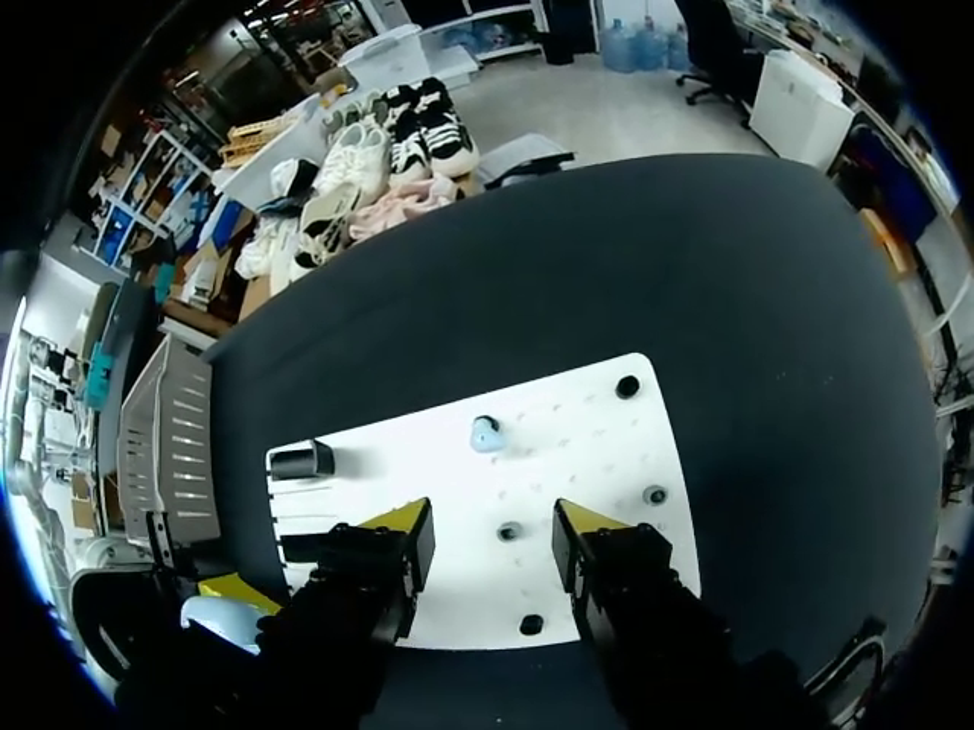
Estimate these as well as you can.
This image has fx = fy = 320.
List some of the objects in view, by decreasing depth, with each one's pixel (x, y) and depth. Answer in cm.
- white sneaker: [359, 155]; 58.8 cm
- black sneaker: [410, 154]; 56.3 cm
- black sneaker: [452, 149]; 54.5 cm
- white sneaker: [324, 219]; 50.9 cm
- pink cloth: [410, 201]; 50.2 cm
- white pegboard: [492, 467]; 17.6 cm
- light blue plastic part: [484, 437]; 14.6 cm

